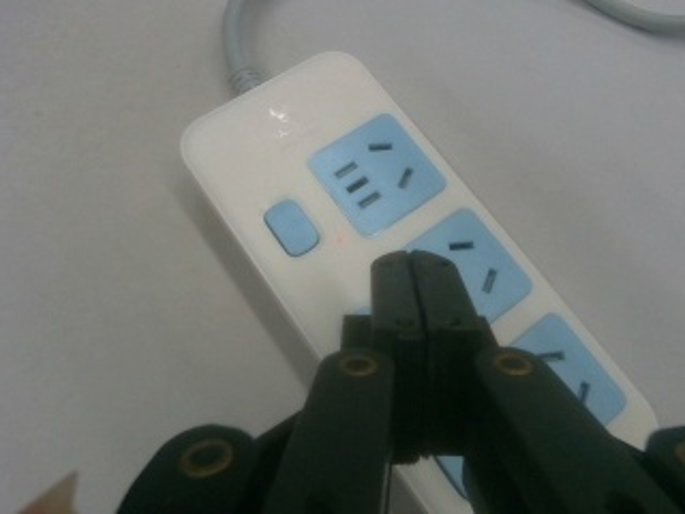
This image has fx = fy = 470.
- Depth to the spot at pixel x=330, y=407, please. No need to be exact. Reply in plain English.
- I'd say 0.06 metres.
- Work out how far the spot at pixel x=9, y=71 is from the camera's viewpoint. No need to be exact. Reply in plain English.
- 0.19 metres from the camera.
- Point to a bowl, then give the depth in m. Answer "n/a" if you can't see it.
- n/a
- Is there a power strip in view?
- Yes.
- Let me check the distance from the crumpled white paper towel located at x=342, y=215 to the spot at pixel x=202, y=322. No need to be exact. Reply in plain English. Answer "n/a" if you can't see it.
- n/a
